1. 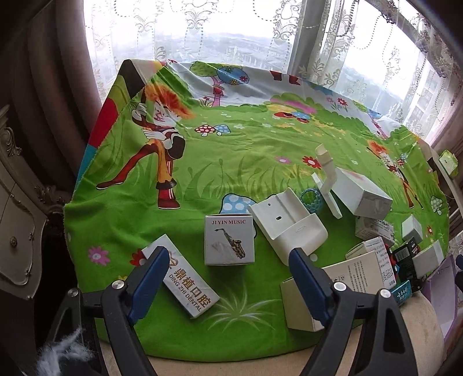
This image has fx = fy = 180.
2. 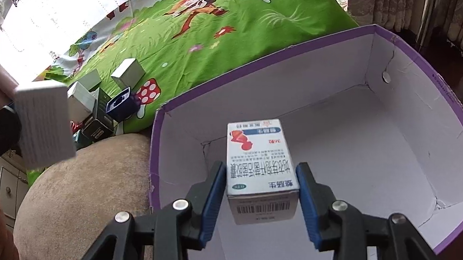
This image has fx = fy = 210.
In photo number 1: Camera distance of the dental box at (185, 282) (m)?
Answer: Close to 0.141 m.
